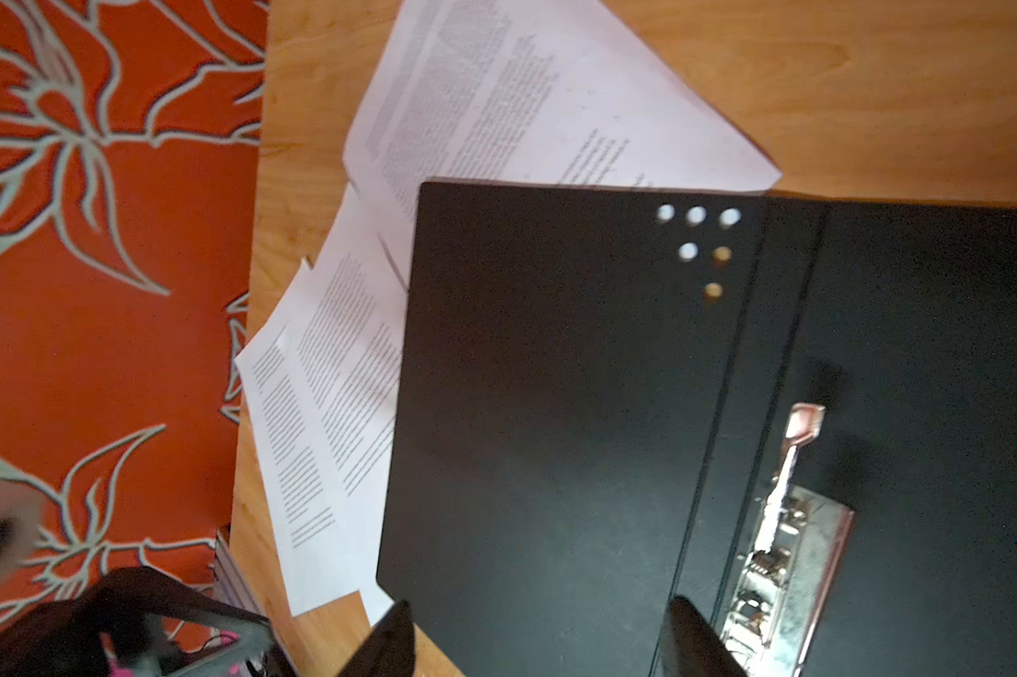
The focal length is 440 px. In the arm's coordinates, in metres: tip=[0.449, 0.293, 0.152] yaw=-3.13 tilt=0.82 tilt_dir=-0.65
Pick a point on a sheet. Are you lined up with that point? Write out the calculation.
Sheet: at (518, 89)
Where the gripper would land if lowered straight down: (724, 489)
Gap right in the picture ≈ -0.116 m
Gap up in the picture ≈ 0.205 m
Picture right, in the arm's axes = (cos(yaw), sin(yaw)) = (cos(-3.13), sin(-3.13)) = (-1.000, -0.012)
Picture up, in the arm's axes = (-sin(yaw), cos(yaw)) = (0.012, -1.000)
Move = gap right × picture right + gap up × picture up = -0.116 × (-1.000, -0.012) + 0.205 × (0.012, -1.000) = (0.118, -0.204) m
New position = tip + move = (0.449, 0.293) + (0.118, -0.204) = (0.567, 0.089) m
Length of the move = √(0.118² + (-0.204)²) = 0.236 m
Lined up (within 0.02 m)? 0.236 ≥ 0.02, so no
